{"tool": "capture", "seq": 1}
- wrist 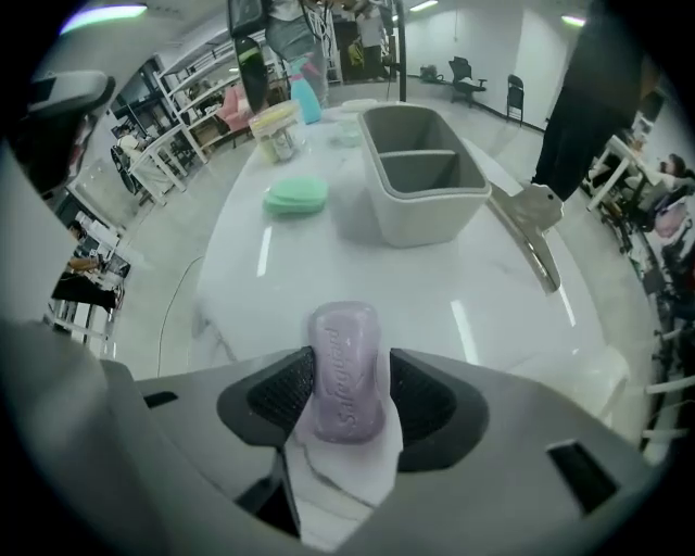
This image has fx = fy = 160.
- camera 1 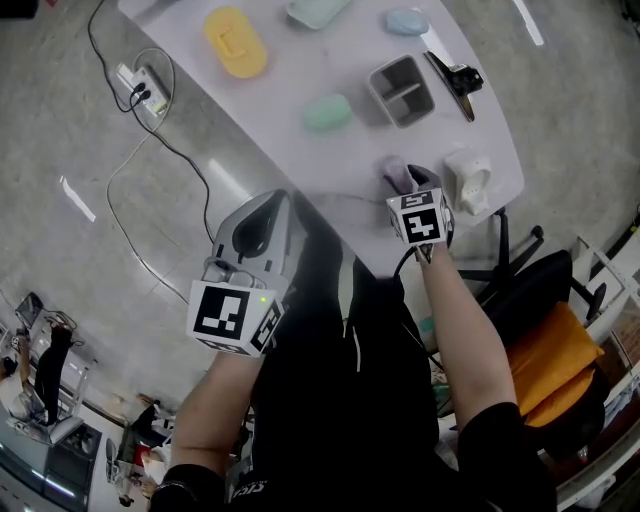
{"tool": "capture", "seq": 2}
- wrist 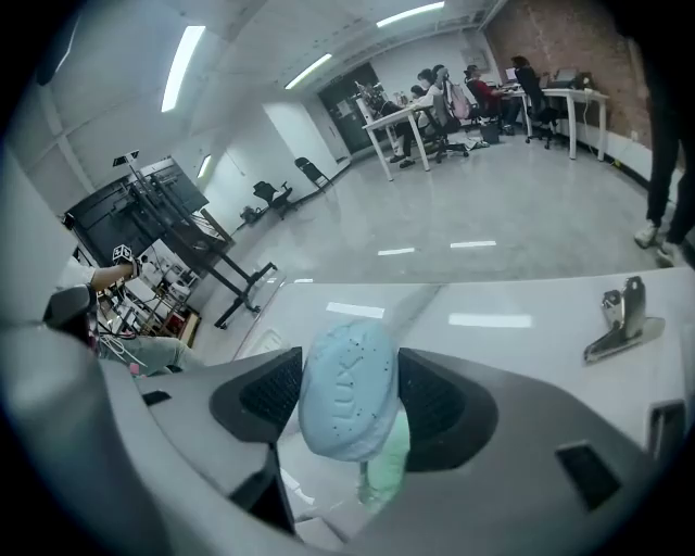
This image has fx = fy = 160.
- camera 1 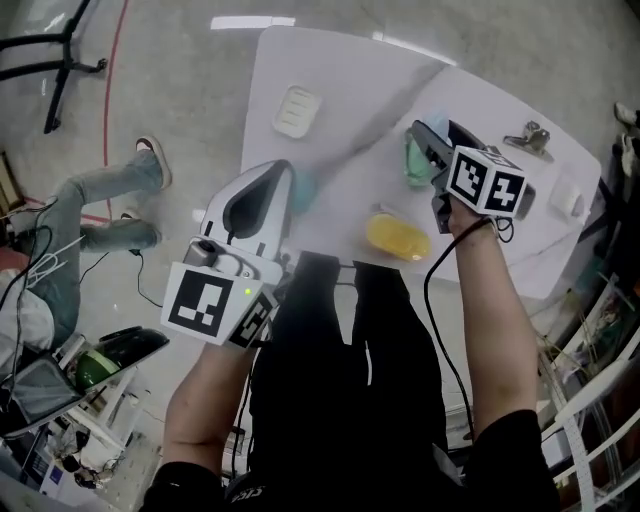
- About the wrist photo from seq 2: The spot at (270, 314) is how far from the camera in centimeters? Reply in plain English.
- Roughly 37.2cm.
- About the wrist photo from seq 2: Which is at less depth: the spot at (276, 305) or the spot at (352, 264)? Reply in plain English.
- The spot at (276, 305), it seems.
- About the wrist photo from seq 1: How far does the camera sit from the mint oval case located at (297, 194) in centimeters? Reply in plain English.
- Maybe 16.9cm.
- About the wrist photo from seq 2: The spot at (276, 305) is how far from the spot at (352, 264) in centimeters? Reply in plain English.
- 76.5cm
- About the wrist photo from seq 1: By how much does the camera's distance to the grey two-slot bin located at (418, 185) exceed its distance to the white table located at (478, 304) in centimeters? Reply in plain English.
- Estimated 2.9cm.
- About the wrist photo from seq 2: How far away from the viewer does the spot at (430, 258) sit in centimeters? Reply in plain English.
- Approximately 82.4cm.
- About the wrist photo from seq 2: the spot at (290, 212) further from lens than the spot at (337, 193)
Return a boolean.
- true
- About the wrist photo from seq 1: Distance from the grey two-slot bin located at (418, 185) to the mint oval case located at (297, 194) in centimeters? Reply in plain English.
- Just about 13.1cm.
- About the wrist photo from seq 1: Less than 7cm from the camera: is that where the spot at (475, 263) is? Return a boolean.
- false
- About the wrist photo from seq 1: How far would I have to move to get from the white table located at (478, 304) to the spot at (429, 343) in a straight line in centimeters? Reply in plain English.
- 5.6cm
